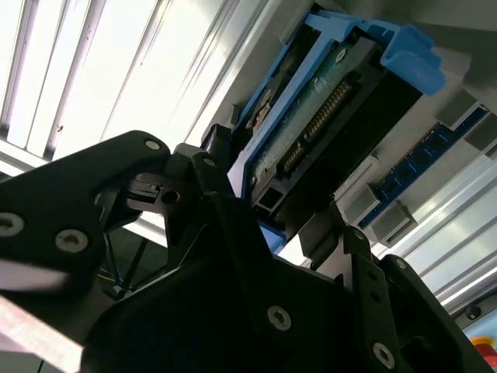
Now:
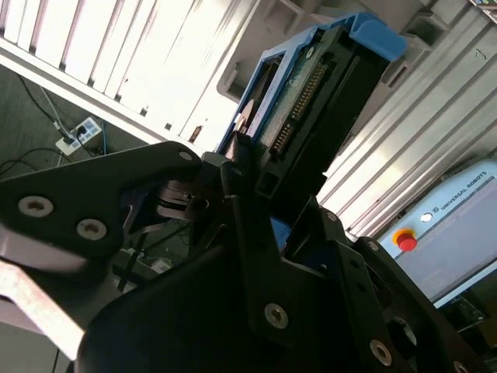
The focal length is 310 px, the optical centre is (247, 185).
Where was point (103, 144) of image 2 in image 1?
hidden
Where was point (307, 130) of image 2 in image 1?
moved
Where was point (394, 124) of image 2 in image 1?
[478, 194]
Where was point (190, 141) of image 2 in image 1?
hidden
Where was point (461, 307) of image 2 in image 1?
hidden
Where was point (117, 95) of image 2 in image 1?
[48, 150]
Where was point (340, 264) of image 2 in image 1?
on the gripper
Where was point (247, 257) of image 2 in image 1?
on the gripper
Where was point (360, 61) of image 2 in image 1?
moved
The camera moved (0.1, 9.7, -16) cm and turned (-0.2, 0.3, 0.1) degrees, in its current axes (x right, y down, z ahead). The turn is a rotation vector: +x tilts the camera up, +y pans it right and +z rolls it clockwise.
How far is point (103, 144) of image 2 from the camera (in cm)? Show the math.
In image 1: hidden, so can't triangulate
Depth by eye ≈ 138.0 cm
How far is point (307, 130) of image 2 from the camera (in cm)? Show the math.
In image 1: it moved, so can't triangulate
Depth by eye ≈ 11.8 cm
